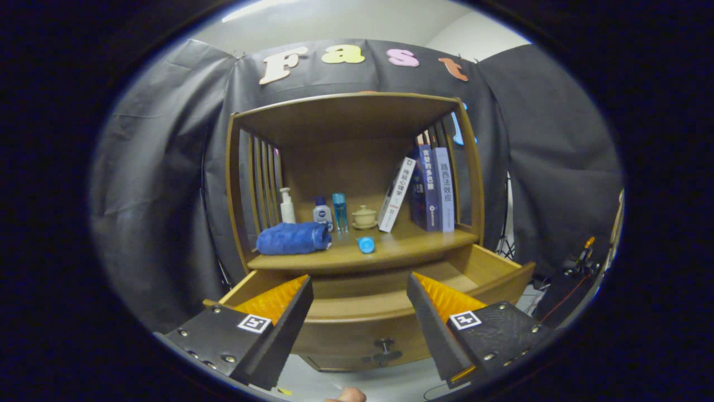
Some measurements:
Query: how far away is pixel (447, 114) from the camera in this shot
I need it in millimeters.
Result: 409 millimeters.
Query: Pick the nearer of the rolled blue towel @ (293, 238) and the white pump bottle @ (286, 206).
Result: The rolled blue towel.
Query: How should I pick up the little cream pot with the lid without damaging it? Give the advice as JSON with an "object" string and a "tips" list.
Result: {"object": "cream lidded pot", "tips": ["Hold it by the body rather than the lid, which may lift off", "Grip it gently in case it is breakable", "Keep it upright so the lid stays on"]}
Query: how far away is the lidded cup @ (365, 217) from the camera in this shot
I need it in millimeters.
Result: 579 millimeters.
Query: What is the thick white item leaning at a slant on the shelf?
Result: A book
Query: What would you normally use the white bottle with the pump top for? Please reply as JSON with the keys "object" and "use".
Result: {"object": "white pump bottle", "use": "dispensing a liquid such as soap or lotion by pressing the top"}
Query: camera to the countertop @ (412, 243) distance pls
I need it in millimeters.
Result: 391 millimeters.
